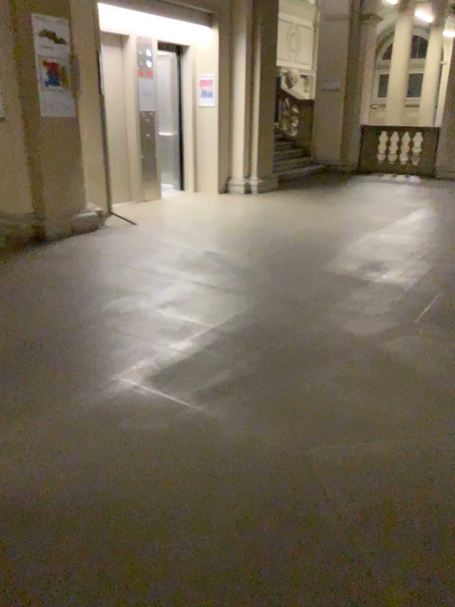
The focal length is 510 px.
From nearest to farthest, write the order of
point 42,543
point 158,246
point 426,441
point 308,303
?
point 42,543 < point 426,441 < point 308,303 < point 158,246

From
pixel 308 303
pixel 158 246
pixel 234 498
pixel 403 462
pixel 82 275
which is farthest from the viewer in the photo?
pixel 158 246

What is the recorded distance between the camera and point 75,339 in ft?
9.69

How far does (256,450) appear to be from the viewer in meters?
2.01

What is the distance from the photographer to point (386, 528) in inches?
64.5

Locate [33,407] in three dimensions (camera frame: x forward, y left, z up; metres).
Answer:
(2.28, 0.86, -0.50)

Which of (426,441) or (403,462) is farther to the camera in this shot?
(426,441)

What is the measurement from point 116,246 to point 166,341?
2.28 metres

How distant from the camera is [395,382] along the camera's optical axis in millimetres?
2535

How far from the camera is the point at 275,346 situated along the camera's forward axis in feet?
9.51

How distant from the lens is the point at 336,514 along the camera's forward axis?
1692mm

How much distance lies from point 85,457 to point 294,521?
0.82m

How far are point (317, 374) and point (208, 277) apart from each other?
5.58 feet

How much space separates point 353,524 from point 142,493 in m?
0.72

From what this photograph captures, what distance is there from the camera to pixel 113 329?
3088mm

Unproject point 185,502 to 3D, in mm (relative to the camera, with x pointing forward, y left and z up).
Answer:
(1734, 142, -701)

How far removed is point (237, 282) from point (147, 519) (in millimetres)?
2480

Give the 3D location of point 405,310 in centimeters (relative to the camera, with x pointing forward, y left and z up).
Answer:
(344, -121, -9)

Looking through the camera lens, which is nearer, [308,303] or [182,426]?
[182,426]

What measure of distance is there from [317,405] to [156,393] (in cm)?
75

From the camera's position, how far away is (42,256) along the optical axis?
4691 millimetres

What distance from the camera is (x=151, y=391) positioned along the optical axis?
2.43 m

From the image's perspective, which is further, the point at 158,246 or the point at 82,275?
the point at 158,246
